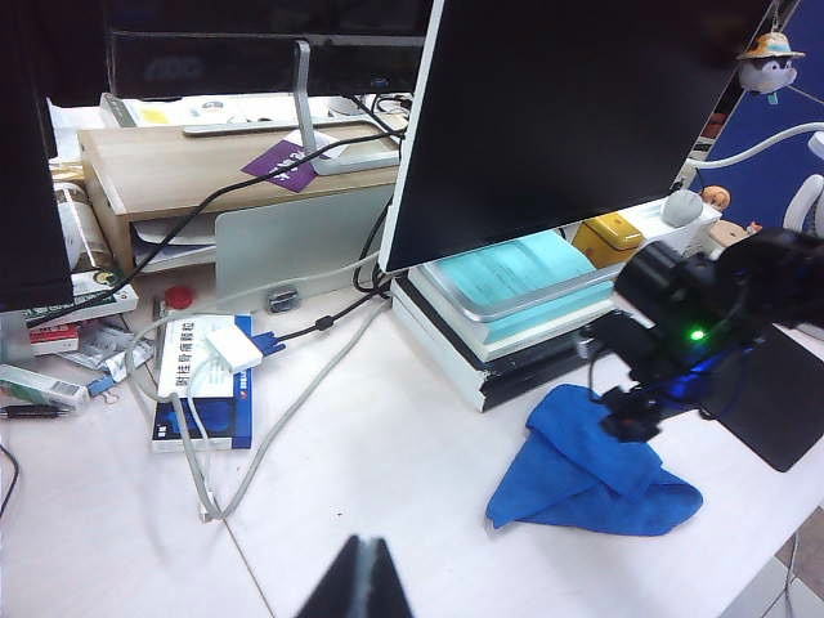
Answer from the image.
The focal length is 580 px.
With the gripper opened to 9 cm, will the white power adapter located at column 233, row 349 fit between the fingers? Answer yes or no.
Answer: Yes
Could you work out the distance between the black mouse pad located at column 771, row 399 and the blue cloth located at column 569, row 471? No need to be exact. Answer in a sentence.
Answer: The distance from the black mouse pad located at column 771, row 399 to the blue cloth located at column 569, row 471 is 41 cm.
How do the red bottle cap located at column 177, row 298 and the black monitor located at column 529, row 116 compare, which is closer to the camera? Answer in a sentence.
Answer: Between the red bottle cap located at column 177, row 298 and the black monitor located at column 529, row 116, the one more in the foreground is the black monitor.
